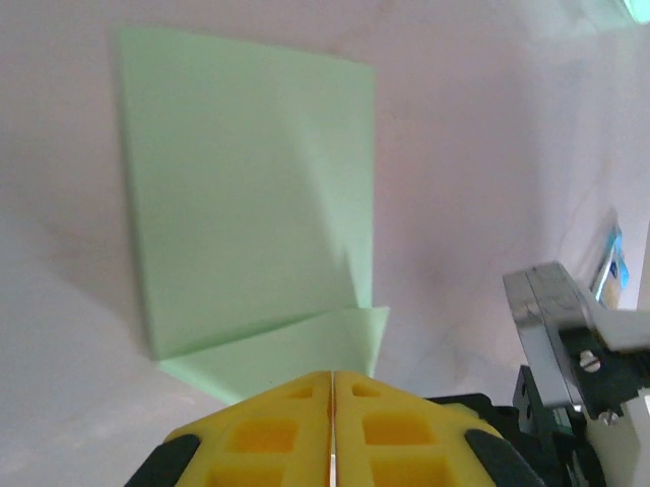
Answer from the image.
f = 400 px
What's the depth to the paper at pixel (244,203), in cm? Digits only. 13.9
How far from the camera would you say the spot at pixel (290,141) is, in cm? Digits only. 14.7
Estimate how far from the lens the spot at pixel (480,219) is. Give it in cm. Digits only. 24.3
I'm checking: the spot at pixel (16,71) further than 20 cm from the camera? No
